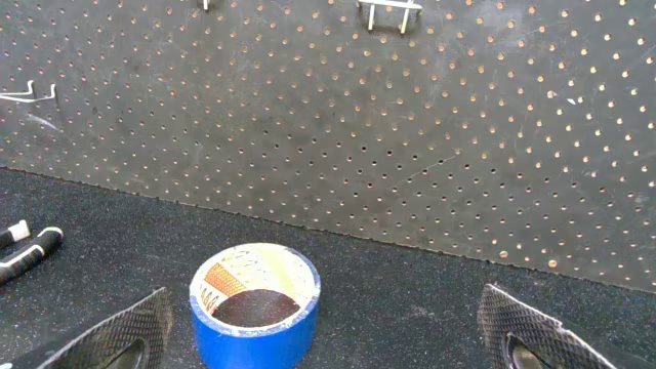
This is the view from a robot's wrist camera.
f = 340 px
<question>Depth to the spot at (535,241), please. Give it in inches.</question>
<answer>13.6 inches</answer>
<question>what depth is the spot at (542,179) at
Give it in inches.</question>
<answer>12.7 inches</answer>
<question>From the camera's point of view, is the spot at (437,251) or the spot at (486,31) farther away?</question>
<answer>the spot at (437,251)</answer>
